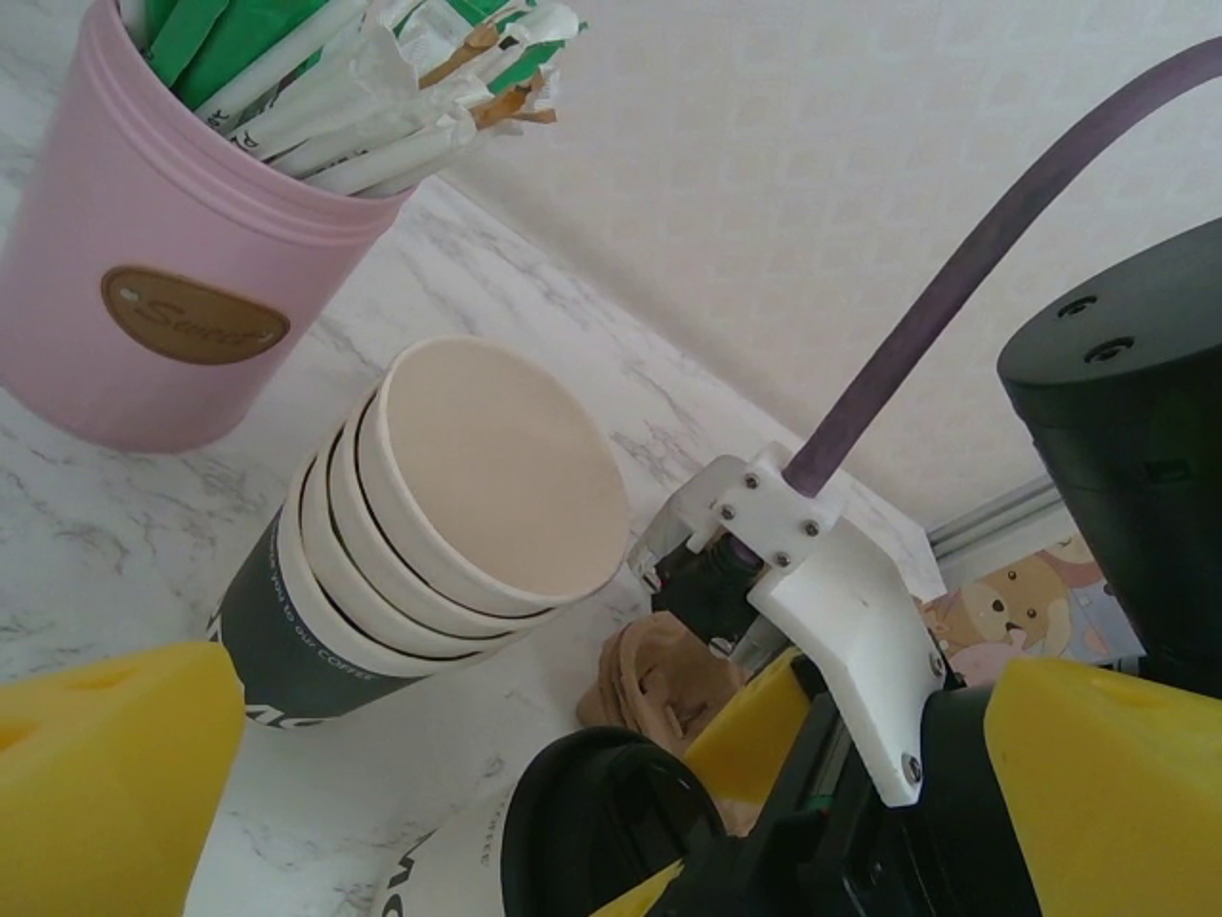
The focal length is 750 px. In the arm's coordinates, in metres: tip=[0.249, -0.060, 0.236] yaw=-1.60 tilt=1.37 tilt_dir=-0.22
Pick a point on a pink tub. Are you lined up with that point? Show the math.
Pink tub: at (163, 287)
Going straight down, the gripper lands: below the image
Gap right in the image ≈ -0.080 m
Gap up in the image ≈ 0.158 m
Image right, in the arm's axes = (cos(yaw), sin(yaw)) = (cos(-1.60), sin(-1.60)) = (-0.029, -1.000)
Image up, in the arm's axes = (-sin(yaw), cos(yaw)) = (1.000, -0.029)
Move = gap right · image right + gap up · image up = -0.080 · (-0.029, -1.000) + 0.158 · (1.000, -0.029) = (0.160, 0.075) m
New position = tip + move = (0.249, -0.060) + (0.160, 0.075) = (0.409, 0.015) m
Length of the move = √(0.160² + 0.075²) = 0.177 m
Lined up (within 0.02 m)? 0.177 ≥ 0.02, so no
